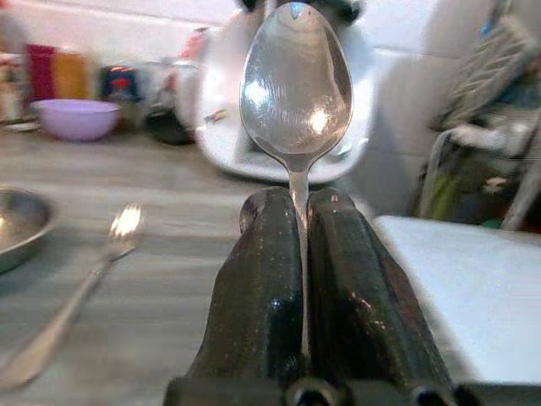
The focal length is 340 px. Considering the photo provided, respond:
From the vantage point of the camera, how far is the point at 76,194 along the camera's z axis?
41.4 cm

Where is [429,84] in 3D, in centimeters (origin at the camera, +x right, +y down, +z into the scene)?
(37.5, -26.5, 79.2)

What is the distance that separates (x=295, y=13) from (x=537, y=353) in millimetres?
295

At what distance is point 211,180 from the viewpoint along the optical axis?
52.8 centimetres

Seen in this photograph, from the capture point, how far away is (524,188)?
18.95 inches

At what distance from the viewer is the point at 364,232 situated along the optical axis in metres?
0.074

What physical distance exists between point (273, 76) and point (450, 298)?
11.26 inches

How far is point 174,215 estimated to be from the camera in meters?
0.395

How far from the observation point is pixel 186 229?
36.6cm

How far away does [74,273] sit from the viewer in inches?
10.78

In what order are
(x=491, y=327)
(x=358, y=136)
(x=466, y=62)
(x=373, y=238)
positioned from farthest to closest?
(x=466, y=62), (x=358, y=136), (x=491, y=327), (x=373, y=238)

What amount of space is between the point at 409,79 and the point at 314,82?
773mm

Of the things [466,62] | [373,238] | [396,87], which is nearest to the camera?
[373,238]

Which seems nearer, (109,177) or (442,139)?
(109,177)

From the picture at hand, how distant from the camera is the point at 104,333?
221mm

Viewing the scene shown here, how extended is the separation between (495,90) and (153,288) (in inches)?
25.06

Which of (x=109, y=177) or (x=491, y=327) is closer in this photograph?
(x=491, y=327)

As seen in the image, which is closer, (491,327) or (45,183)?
(491,327)

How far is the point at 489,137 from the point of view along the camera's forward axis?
1.789ft

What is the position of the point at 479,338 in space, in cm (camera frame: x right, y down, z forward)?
(16.4, 11.0, 26.4)

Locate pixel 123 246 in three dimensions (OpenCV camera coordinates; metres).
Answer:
(-0.135, 0.045, 0.318)

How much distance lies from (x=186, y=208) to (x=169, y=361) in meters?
0.231

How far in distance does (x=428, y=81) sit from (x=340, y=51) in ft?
2.558
